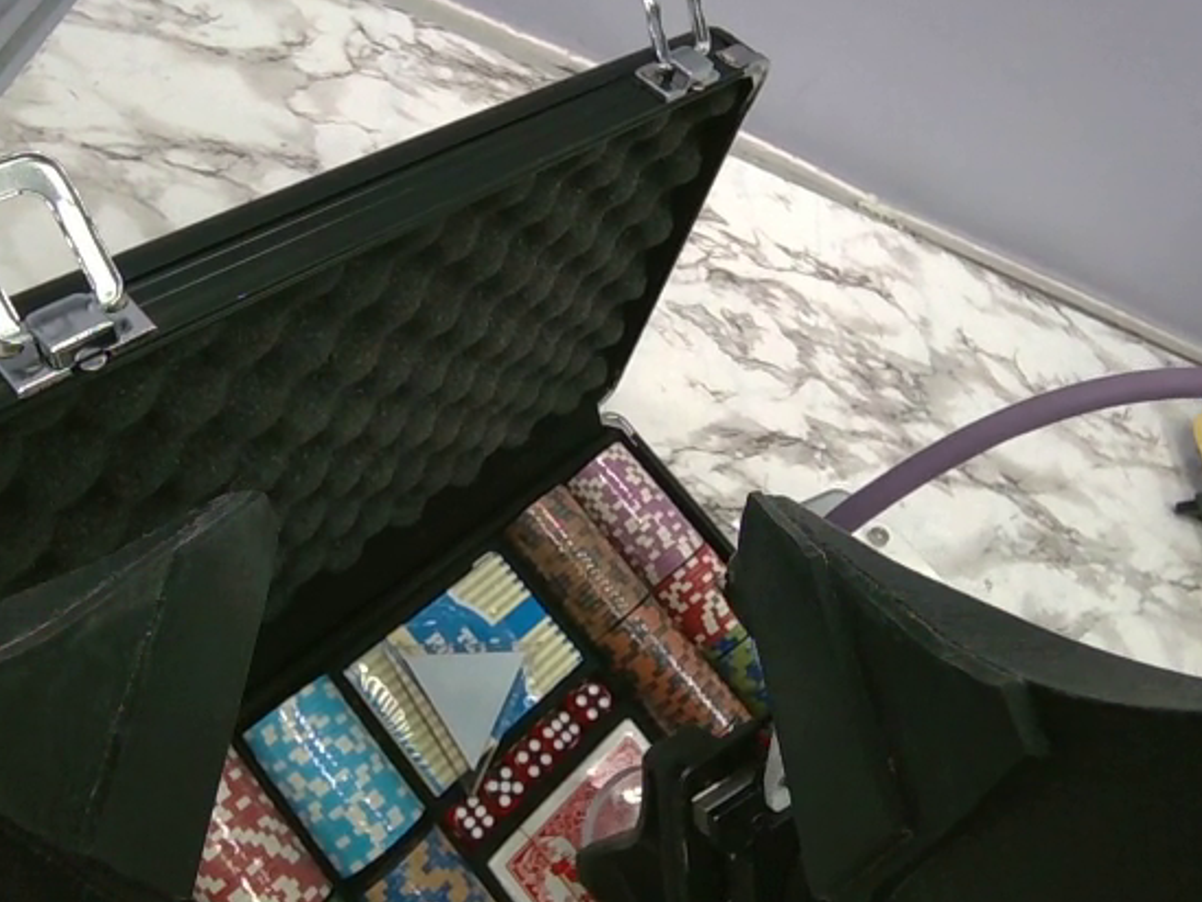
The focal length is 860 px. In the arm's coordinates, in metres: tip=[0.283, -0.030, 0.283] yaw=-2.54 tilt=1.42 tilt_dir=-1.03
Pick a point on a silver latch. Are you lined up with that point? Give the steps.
Silver latch: pixel (71, 331)
Where the gripper would land if lowered straight down: (321, 730)
Offset right in the image ≈ -0.080 m
Offset up in the image ≈ 0.034 m
Image right, in the arm's axes = (cos(yaw), sin(yaw)) = (cos(-2.54), sin(-2.54)) = (-0.824, -0.566)
Image up, in the arm's axes = (-sin(yaw), cos(yaw)) = (0.566, -0.824)
Move = offset right · image right + offset up · image up = -0.080 · (-0.824, -0.566) + 0.034 · (0.566, -0.824) = (0.085, 0.017) m
Goal = tip + move = (0.283, -0.030) + (0.085, 0.017) = (0.368, -0.013) m
Length of the move = √(0.085² + 0.017²) = 0.087 m
Lined up (within 0.02 m)? 0.087 ≥ 0.02, so no
